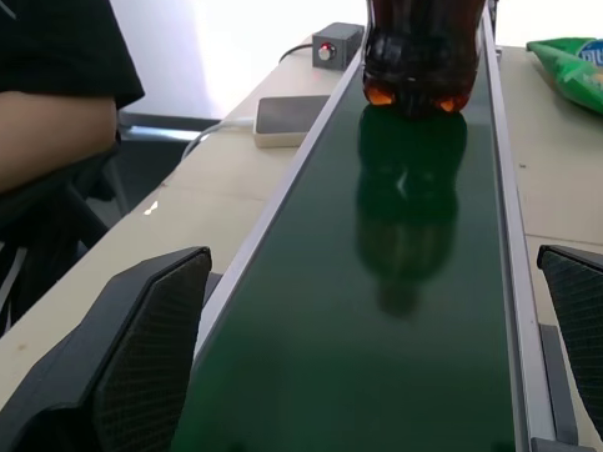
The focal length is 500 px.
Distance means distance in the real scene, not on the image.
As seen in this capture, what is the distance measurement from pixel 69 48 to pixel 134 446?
0.521 metres

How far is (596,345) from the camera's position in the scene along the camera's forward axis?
8.0 cm

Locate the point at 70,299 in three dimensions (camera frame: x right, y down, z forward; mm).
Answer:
(-121, 38, 266)

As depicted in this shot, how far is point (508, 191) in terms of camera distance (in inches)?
7.67

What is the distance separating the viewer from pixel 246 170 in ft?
1.211

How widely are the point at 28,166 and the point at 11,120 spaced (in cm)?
4.6

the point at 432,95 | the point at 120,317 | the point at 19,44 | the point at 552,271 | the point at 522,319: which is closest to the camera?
the point at 120,317

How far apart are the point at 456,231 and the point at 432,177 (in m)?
0.038

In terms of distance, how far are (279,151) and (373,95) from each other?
144mm

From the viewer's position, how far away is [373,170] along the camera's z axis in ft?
0.697

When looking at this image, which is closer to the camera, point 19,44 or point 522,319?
point 522,319

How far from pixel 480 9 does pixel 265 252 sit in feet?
0.530

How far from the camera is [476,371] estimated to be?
0.417 ft

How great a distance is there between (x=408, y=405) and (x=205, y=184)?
10.35 inches

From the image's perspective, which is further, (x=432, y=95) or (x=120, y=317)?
(x=432, y=95)

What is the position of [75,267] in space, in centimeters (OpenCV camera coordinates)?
(-12.8, 2.4, 28.7)

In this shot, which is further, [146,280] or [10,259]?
[10,259]

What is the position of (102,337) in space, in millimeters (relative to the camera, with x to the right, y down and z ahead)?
(-26, 15, 66)

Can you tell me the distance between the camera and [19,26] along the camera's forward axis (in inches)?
18.83

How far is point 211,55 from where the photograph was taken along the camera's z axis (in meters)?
0.951

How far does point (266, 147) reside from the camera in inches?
15.59

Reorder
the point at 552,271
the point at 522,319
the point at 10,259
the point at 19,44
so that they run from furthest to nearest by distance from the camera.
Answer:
the point at 10,259 → the point at 19,44 → the point at 522,319 → the point at 552,271

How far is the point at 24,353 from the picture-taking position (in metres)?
0.237
